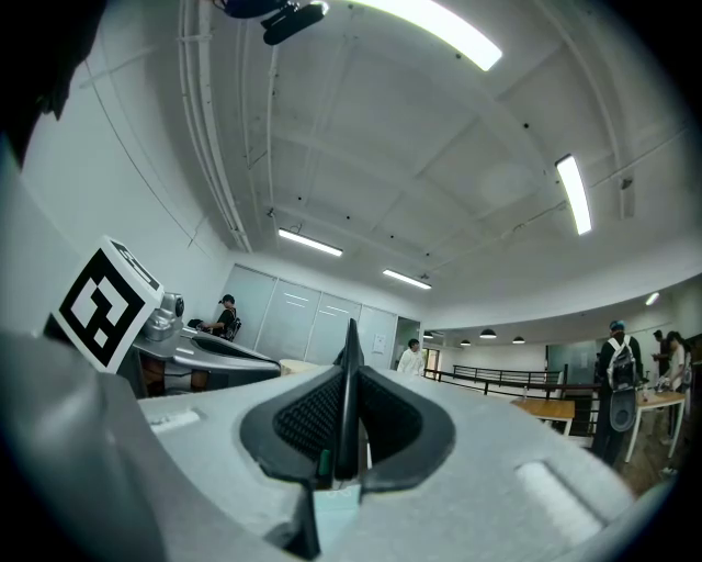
### Find the distance between the spot at pixel [246, 295] and the camera. Round it. Don't use digits.
Three hundred twenty-one centimetres.

### Find the distance between the spot at pixel [333, 270] and the camera. Round it. Don't use digits.
Four hundred thirteen centimetres.

### Find the distance between the spot at pixel [410, 257] and the camera. Round it. Don't use digits.
Three hundred seventy-seven centimetres.

### Find the distance between the spot at pixel [442, 188] and the camera. Round it. Don't use digits.
Two hundred fifteen centimetres.

### Find the distance between the spot at pixel [221, 311] and the camera. Round it. Don't use digits.
Two hundred ninety-five centimetres.

### Find the distance between the spot at pixel [454, 352] and the camera. Round it. Don't use digits.
Six hundred sixty-one centimetres.

### Can you estimate how far the spot at pixel [246, 295] is from the spot at pixel [454, 352]? Round it. Don't use digits.
Eight hundred thirty-three centimetres.

### What distance separates the spot at pixel [414, 268] from the camera? Round it. Don't use digits.
Four hundred thirty-six centimetres.

